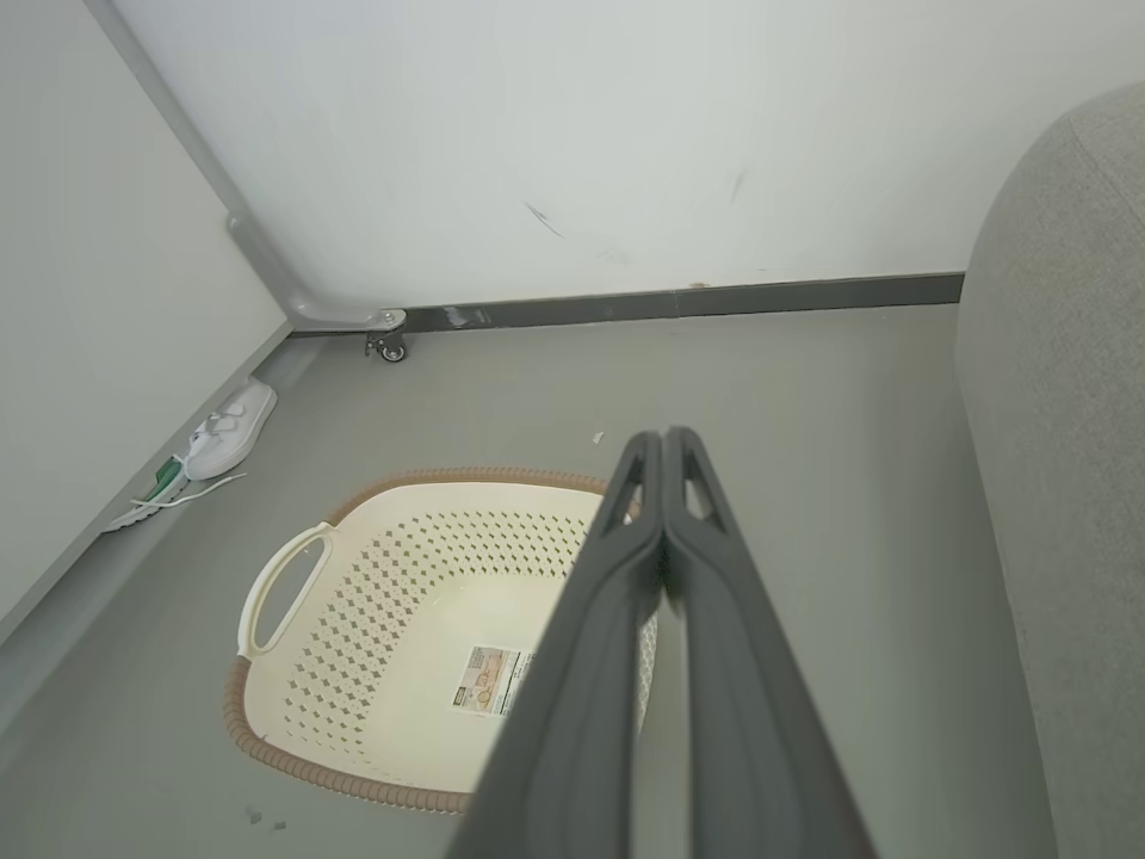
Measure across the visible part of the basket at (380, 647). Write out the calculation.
Actual span ≈ 23.6 cm
Edge pixels: (321, 785), (458, 469)
Span in the image = √((458 − 321)² + (785 − 469)²) = 344 px
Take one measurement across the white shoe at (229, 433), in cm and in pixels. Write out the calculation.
Actual span ≈ 16.7 cm
Edge pixels: (189, 477), (271, 389)
Span in the image = √((271 − 189)² + (477 − 389)²) = 120 px
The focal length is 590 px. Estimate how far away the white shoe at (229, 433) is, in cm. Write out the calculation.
Distance = focal length × actual span / span in the image = 590 × 16.7 / 120 = 82.1 cm
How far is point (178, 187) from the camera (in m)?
0.733
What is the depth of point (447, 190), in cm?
74.4
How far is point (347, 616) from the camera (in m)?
0.496
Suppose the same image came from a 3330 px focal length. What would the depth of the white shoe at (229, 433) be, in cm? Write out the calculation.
Distance = focal length × actual span / span in the image = 3330 × 16.7 / 120 = 463.4 cm
